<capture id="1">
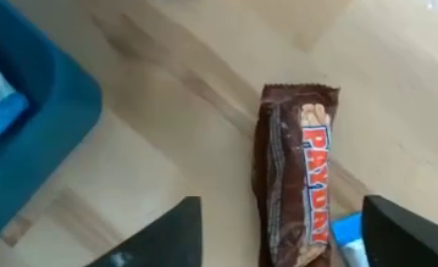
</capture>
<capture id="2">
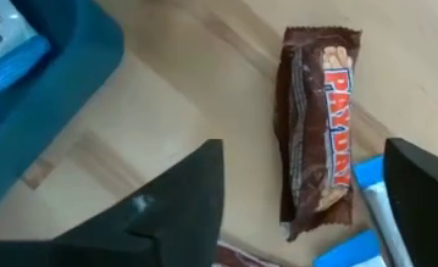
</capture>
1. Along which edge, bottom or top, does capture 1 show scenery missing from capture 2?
top
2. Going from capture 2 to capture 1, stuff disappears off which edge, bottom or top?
bottom
